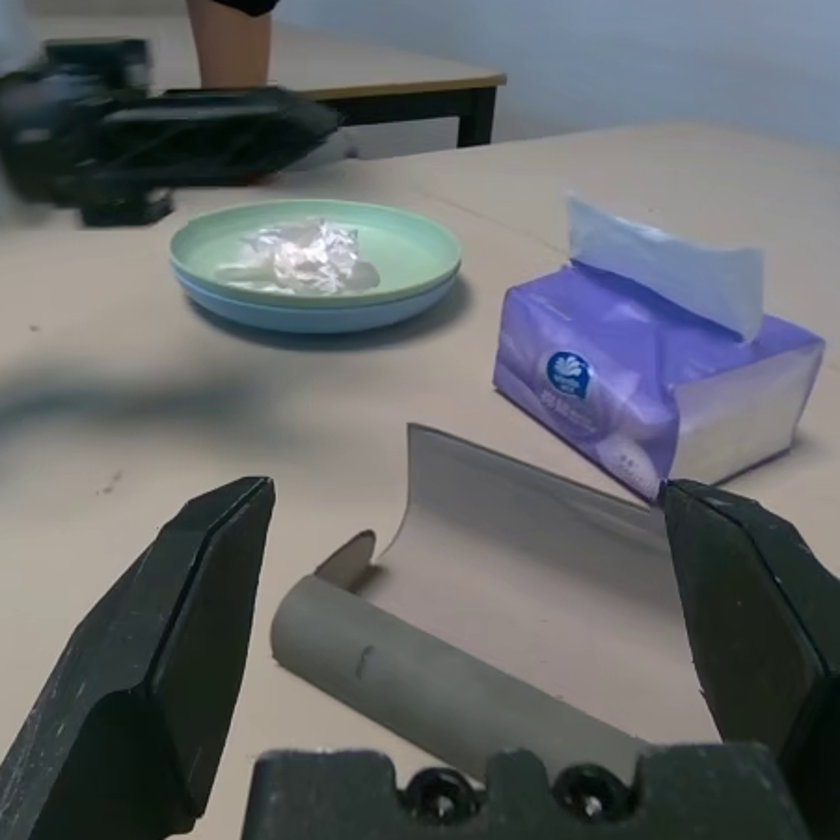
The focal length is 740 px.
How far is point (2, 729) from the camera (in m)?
0.211
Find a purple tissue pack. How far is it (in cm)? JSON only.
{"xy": [660, 392], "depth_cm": 30.2}
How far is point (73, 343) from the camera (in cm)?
41.1
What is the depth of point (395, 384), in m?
0.392
